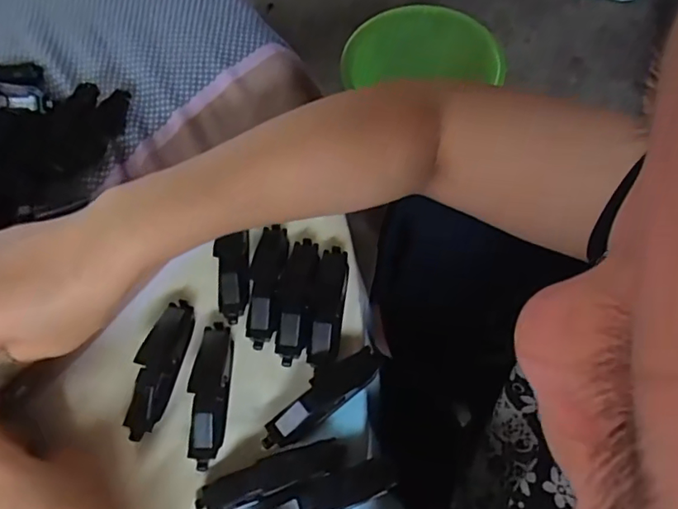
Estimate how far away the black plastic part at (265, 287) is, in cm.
34.9
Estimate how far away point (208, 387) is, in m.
0.31
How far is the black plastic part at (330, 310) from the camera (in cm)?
34.1
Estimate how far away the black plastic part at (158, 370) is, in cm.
32.4
